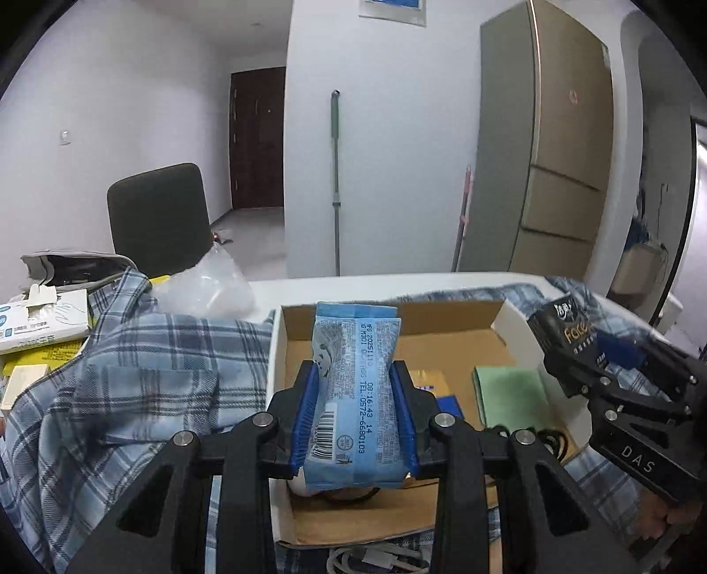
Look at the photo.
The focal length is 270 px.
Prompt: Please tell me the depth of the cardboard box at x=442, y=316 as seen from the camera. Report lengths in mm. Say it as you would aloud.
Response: Two hundred sixty-three millimetres

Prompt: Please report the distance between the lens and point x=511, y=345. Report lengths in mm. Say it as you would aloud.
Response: Two hundred fifty-five millimetres

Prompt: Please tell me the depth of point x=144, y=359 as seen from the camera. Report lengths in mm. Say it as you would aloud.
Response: One hundred forty-five millimetres

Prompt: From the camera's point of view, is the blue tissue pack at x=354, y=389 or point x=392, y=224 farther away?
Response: Point x=392, y=224

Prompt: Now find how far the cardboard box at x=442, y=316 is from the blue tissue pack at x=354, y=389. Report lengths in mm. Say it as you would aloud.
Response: One hundred eighty-nine millimetres

